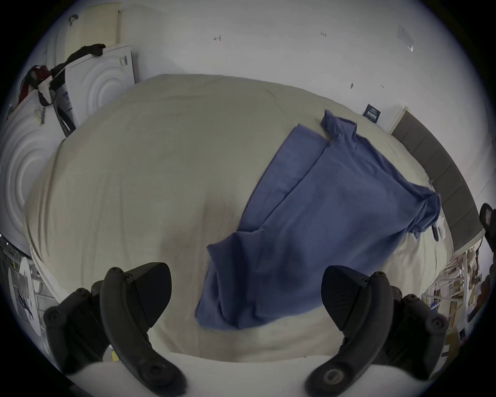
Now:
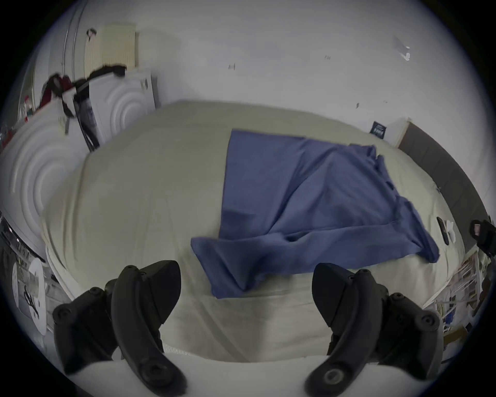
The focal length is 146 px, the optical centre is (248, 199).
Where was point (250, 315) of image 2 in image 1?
[194, 316]
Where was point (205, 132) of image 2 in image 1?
[176, 104]
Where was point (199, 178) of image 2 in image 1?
[156, 154]
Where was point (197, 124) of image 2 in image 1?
[170, 97]
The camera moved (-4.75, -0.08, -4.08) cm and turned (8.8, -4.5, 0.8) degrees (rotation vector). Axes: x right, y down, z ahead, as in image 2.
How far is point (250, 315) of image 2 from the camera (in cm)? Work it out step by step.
Same point in image 1: (194, 316)
Lens distortion: too large to triangulate
Depth ≈ 13.6 cm
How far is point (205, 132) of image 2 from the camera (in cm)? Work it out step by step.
Same point in image 1: (176, 104)
Lens distortion: too large to triangulate
Depth ≈ 43.2 cm
